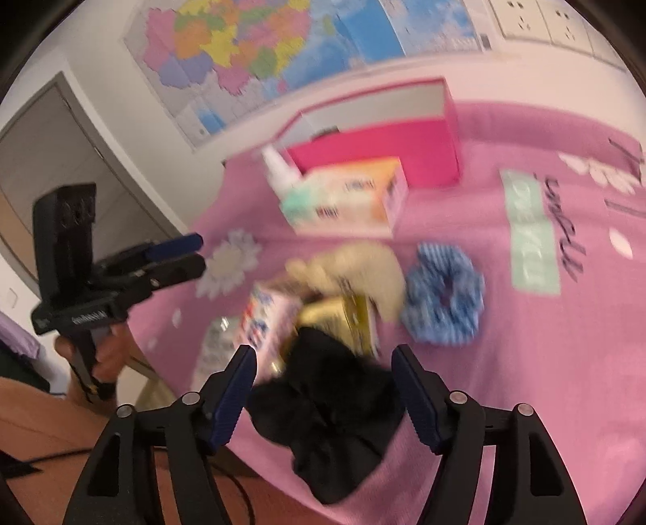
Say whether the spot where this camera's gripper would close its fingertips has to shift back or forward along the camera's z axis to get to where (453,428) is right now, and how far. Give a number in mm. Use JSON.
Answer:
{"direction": "back", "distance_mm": 69}

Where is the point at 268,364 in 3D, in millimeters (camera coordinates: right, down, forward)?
(-42, 59, 176)

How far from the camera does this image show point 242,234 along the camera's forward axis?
380 millimetres

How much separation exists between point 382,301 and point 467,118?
35.5cm

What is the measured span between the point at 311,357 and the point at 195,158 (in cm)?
94.3

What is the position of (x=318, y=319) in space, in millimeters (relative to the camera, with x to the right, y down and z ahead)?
(-5, 27, 195)

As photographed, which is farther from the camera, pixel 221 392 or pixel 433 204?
pixel 433 204

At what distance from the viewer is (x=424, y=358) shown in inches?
6.40

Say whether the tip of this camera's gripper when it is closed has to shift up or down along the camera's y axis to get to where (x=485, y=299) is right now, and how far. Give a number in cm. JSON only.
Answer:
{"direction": "up", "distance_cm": 2.5}

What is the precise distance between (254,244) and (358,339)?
25.0 cm

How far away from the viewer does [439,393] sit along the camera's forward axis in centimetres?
7.5

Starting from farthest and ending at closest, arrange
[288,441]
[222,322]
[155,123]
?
1. [155,123]
2. [222,322]
3. [288,441]

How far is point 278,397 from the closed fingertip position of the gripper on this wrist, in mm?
53

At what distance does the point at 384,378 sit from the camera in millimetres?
134

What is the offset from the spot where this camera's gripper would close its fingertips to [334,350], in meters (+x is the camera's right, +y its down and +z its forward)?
(0.005, 0.003, 0.018)

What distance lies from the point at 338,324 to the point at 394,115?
374mm

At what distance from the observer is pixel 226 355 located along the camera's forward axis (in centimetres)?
23.0

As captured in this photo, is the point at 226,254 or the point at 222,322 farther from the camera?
the point at 226,254

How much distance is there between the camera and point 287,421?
0.14 m

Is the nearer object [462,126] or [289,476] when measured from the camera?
[289,476]

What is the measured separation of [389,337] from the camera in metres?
0.18

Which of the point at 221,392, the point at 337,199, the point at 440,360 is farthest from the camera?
the point at 337,199

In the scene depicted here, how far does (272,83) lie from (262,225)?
1.156ft

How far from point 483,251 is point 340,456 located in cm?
19.8

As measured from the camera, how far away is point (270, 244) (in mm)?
339

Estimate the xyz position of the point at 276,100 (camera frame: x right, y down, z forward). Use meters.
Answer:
(-0.112, -0.422, 0.447)

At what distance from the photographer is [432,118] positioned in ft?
0.62
